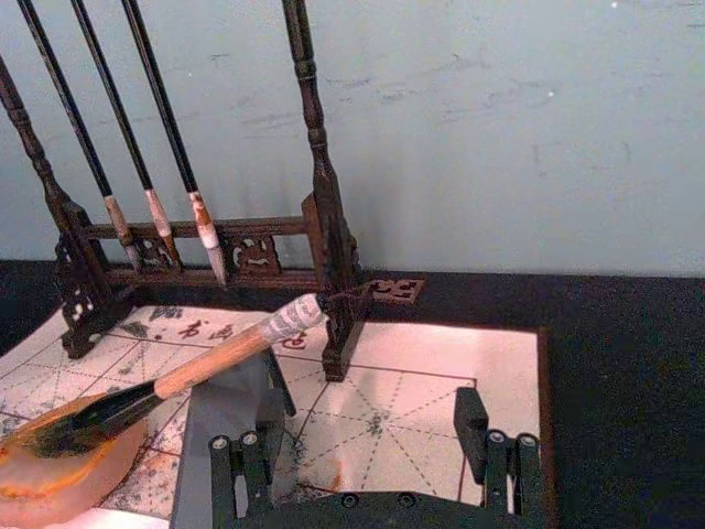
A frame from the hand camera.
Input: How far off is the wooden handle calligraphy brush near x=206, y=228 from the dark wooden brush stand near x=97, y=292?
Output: 16.2 cm or so.
